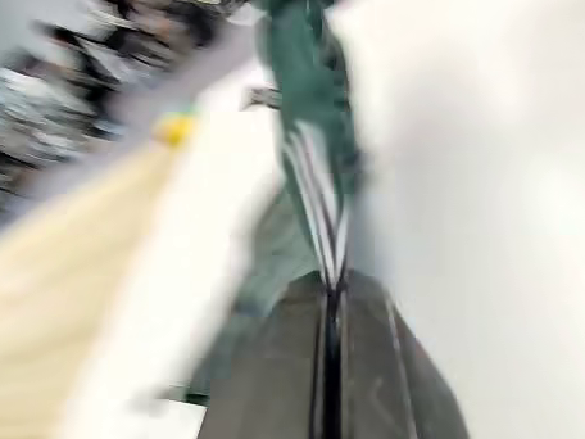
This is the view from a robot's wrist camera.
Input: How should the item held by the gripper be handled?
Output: Grip it firmly and lift slowly so it doesn't slip
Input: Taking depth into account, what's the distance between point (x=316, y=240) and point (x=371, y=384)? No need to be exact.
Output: approx. 0.04 m
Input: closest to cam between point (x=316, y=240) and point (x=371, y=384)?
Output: point (x=371, y=384)
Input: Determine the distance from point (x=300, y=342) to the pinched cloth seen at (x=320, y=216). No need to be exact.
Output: approx. 0.04 m
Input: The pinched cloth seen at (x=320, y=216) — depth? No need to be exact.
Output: approx. 0.10 m
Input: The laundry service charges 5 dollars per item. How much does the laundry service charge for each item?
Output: 5 dollars
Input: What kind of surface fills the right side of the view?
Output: It is a plain, smooth white surface, like a tabletop.
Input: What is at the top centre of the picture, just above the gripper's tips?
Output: Dark green fabric with white stripes
